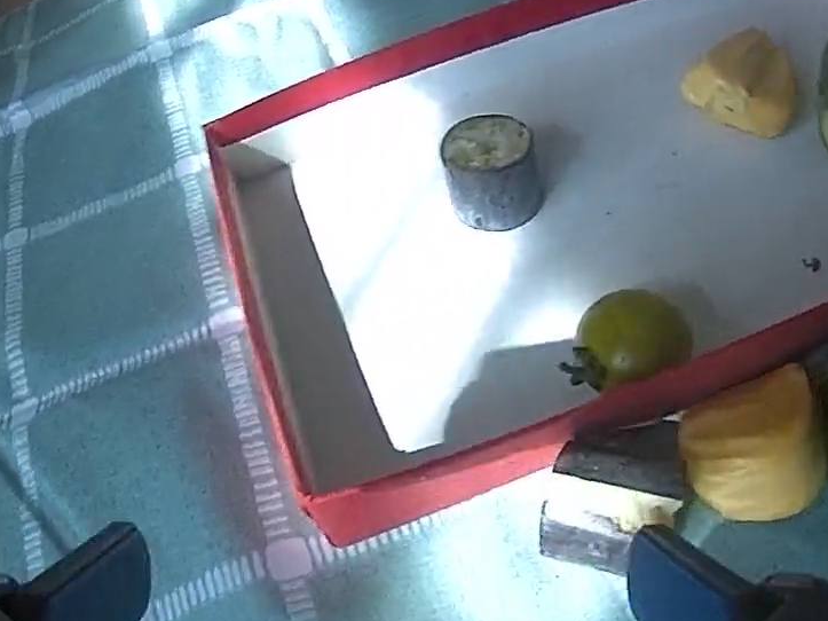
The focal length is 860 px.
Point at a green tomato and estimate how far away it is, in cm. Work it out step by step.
Pixel: (630, 337)
Endpoints: (610, 293), (635, 380)
Apparent size = √((635 − 610)² + (380 − 293)²) = 91 px
Actual size ≈ 2.7 cm
Distance = focal length × actual size ÷ apparent size = 860 × 2.7 ÷ 91 = 25.5 cm
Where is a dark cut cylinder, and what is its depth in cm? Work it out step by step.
Pixel: (489, 156)
Endpoints: (480, 114), (505, 231)
Apparent size = √((505 − 480)² + (231 − 114)²) = 120 px
Actual size ≈ 4.3 cm
Distance = focal length × actual size ÷ apparent size = 860 × 4.3 ÷ 120 = 30.8 cm
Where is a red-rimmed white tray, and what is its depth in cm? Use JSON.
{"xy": [407, 337], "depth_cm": 29.3}
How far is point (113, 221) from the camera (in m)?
0.373
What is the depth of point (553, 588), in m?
0.231
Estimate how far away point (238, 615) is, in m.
0.242
